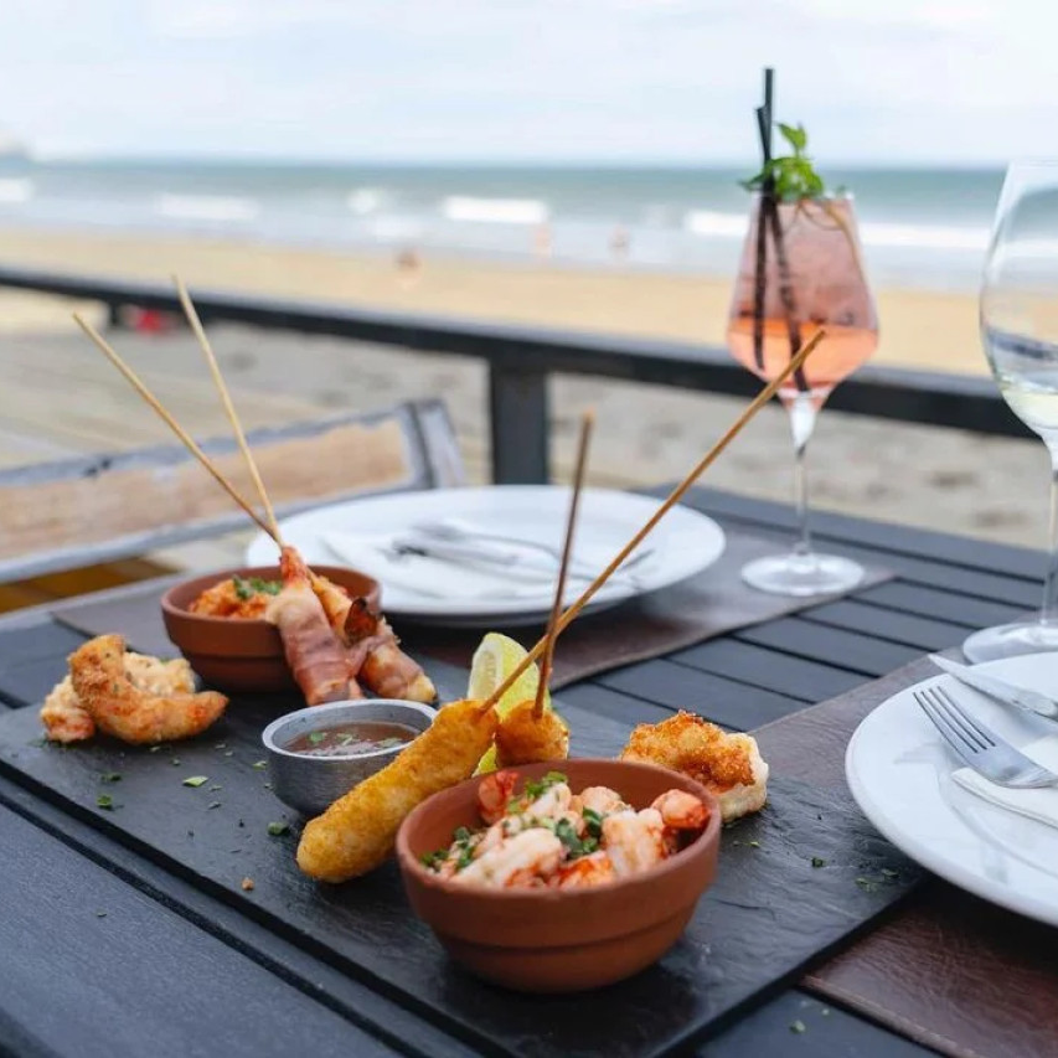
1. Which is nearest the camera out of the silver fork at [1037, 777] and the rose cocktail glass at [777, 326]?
the silver fork
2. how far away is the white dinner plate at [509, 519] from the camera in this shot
111.3 centimetres
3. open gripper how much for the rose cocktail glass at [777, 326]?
6.9 centimetres
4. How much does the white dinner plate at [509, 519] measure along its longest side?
24.6 centimetres
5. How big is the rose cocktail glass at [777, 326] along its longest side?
19.4 centimetres
